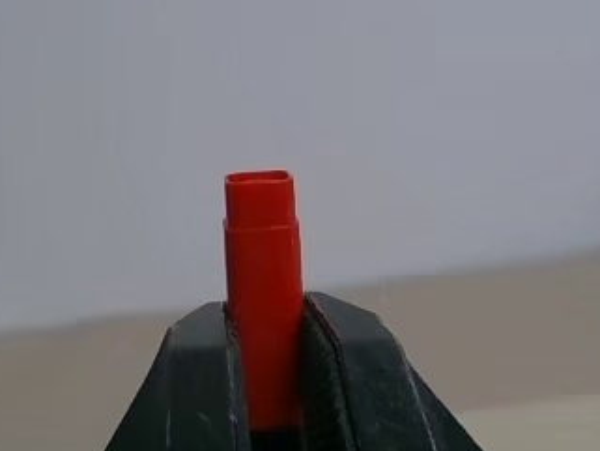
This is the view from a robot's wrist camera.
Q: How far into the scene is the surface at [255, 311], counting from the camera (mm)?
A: ~91 mm
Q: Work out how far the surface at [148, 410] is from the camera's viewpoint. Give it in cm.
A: ~7.2 cm
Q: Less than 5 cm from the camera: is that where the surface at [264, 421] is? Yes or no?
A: No
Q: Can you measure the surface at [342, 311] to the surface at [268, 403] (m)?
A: ~0.015 m
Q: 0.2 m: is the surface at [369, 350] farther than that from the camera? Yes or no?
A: No
